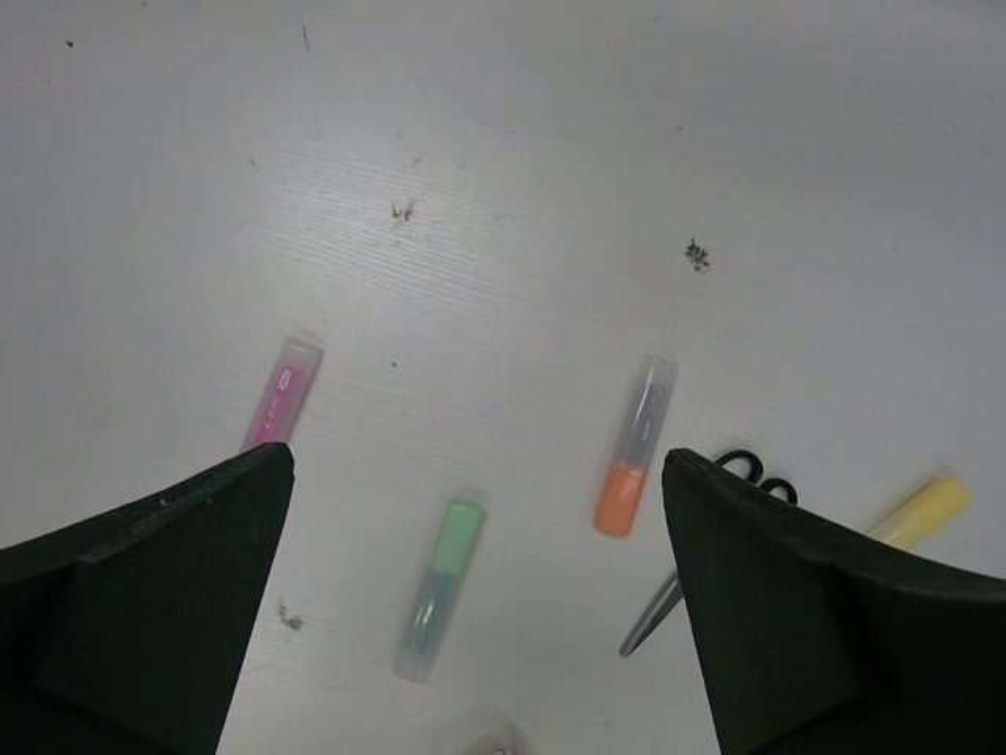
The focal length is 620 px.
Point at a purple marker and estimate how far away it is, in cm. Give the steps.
Position in the image: (299, 360)
Opposite edges: (263, 391), (301, 407)
Size in pixels = sqrt((301 - 263)^2 + (407 - 391)^2) = 41 px
Actual size ≈ 2.5 cm
Depth = focal length * actual size / size in pixels = 620 * 2.5 / 41 = 37.8 cm
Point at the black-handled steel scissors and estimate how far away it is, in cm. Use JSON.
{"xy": [668, 596], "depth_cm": 40.1}
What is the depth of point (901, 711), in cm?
6.4
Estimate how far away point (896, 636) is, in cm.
6.2
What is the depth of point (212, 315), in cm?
39.2
